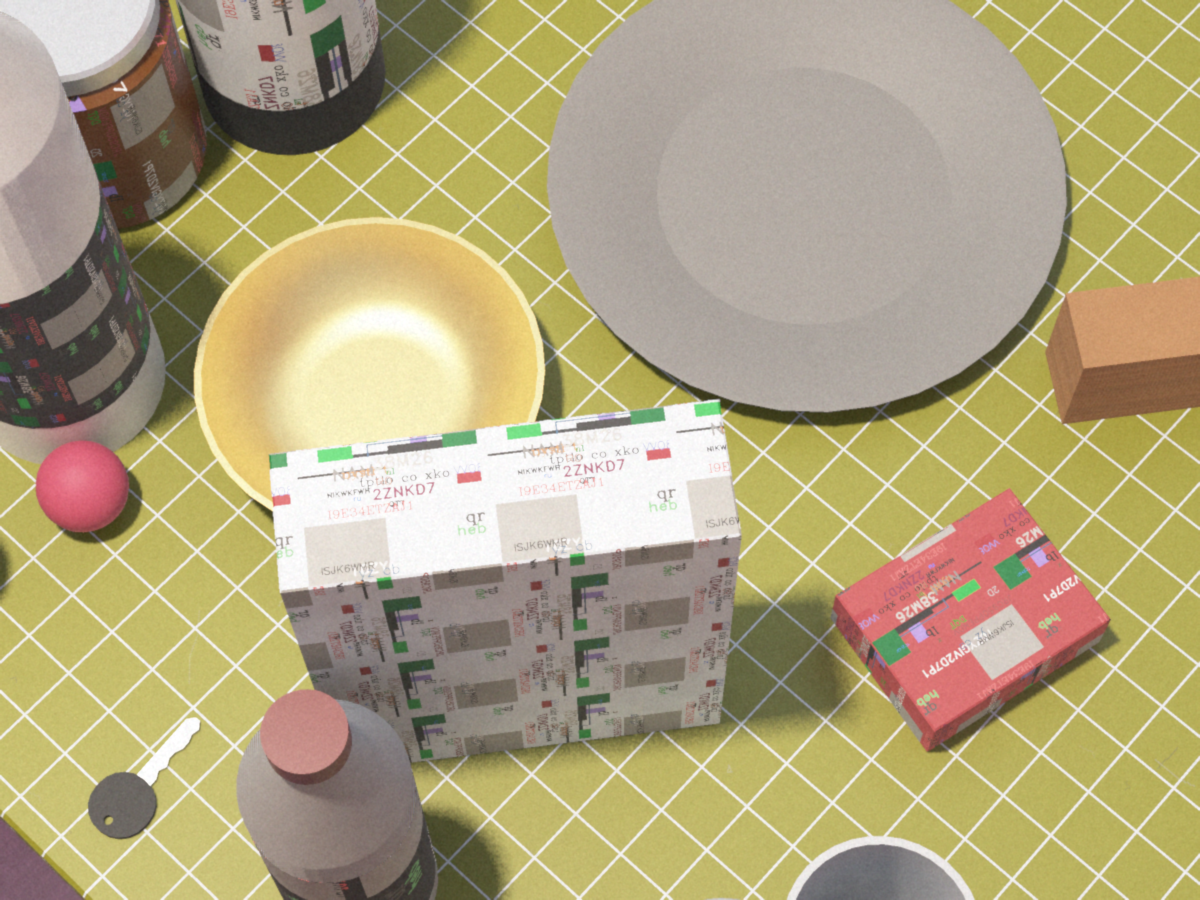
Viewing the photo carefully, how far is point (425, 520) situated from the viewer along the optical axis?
34.00 inches

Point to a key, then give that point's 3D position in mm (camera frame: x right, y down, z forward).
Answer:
(134,790), at (-195, 143, 1043)

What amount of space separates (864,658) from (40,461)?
37.3 centimetres

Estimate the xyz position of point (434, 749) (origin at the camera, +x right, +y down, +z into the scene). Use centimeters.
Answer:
(-6.9, 12.5, 103.7)

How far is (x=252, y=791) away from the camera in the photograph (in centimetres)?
88.4

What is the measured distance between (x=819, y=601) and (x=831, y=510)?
0.142ft

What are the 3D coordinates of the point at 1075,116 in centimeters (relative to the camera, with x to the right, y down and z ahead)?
(22.5, -15.8, 117.6)

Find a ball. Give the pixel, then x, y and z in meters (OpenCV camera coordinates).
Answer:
(82, 486), at (-0.221, 0.016, 1.061)

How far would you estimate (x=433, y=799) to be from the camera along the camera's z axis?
3.423ft

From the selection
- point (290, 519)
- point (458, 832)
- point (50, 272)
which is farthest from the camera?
point (458, 832)

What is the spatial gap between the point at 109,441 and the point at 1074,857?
453mm

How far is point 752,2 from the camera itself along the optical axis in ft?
3.892

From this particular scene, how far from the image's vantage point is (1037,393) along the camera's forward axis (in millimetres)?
1118

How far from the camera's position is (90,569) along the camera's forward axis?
3.565 feet

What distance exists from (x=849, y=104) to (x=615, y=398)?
18.7 centimetres

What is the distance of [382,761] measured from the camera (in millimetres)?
884

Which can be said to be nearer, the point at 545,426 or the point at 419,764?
the point at 545,426

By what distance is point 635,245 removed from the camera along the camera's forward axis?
113.9 centimetres

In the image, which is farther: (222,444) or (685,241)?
(685,241)
